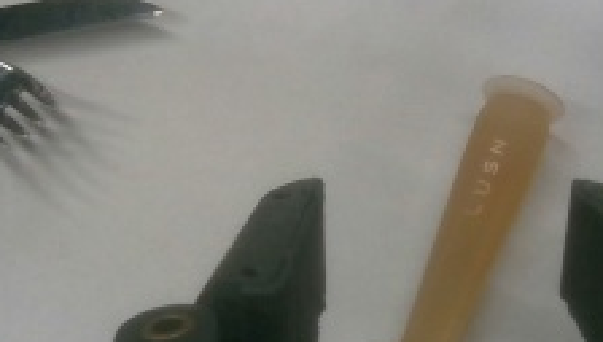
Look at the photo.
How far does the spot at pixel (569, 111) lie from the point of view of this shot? 5.8 inches
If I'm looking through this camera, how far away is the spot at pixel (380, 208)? 5.9 inches
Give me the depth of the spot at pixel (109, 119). 7.4 inches
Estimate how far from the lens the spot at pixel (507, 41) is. 6.3 inches
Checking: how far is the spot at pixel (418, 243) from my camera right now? 5.7 inches
